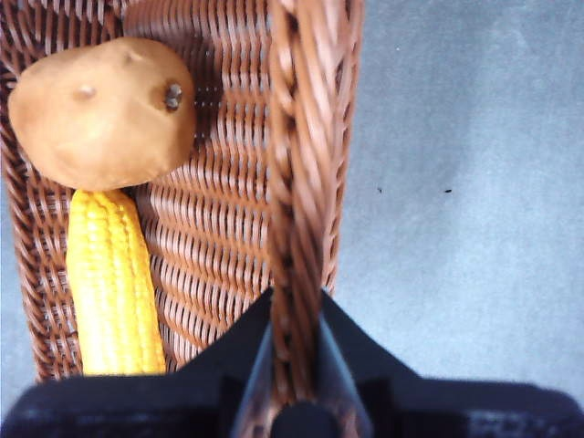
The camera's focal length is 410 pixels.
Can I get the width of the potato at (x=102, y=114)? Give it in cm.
7cm
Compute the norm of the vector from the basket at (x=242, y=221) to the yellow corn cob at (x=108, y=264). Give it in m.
0.08m
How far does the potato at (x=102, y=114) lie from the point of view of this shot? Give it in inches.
6in
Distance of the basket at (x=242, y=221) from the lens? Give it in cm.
19cm
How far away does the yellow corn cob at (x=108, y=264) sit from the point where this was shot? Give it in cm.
21cm
